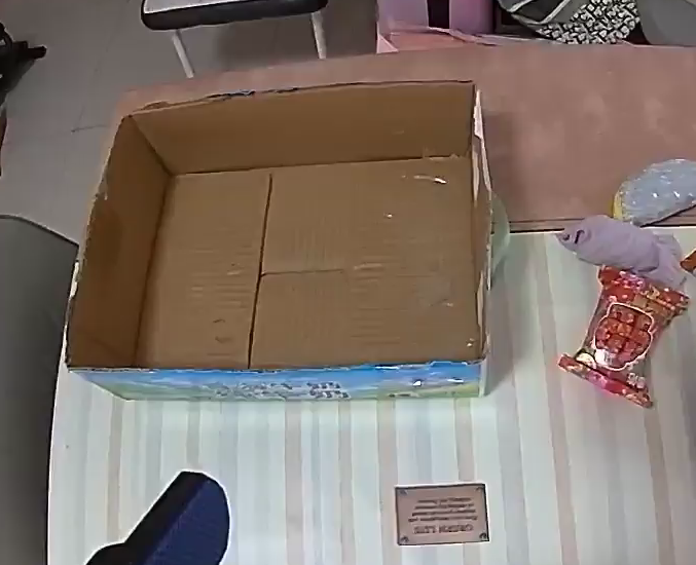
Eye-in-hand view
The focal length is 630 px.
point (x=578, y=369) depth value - 47.4cm.
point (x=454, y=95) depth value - 51.0cm.
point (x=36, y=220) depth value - 167.0cm.
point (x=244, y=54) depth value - 173.2cm.
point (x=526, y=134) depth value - 57.8cm.
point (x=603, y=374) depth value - 46.7cm.
